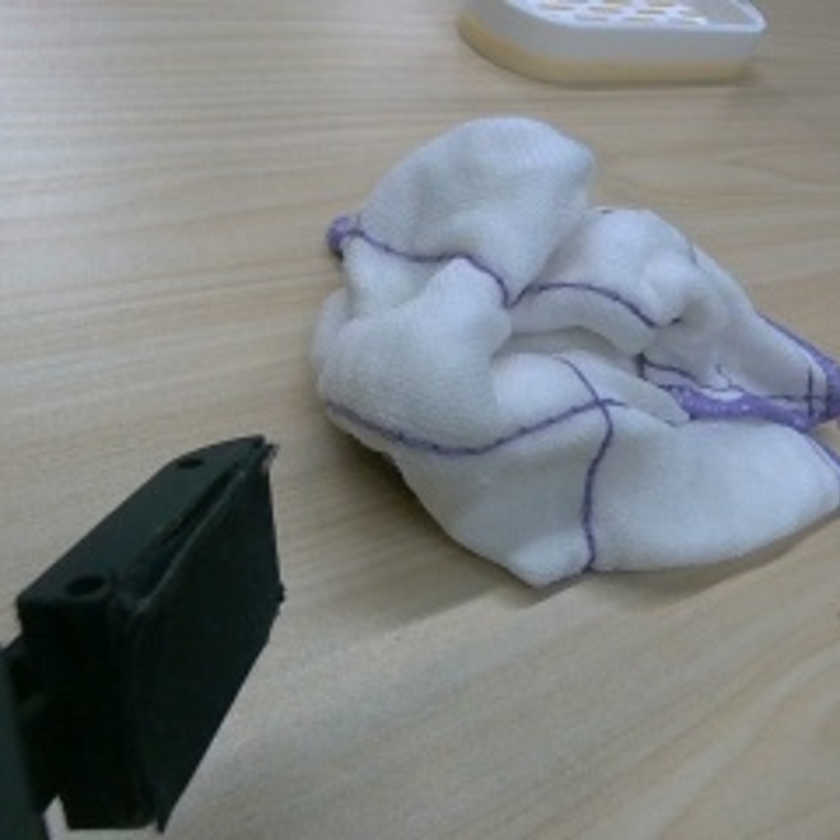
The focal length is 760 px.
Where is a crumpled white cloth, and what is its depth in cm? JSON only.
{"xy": [572, 351], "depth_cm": 16.4}
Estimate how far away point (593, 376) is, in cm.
15.8
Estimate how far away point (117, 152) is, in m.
0.21
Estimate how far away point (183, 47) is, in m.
0.26
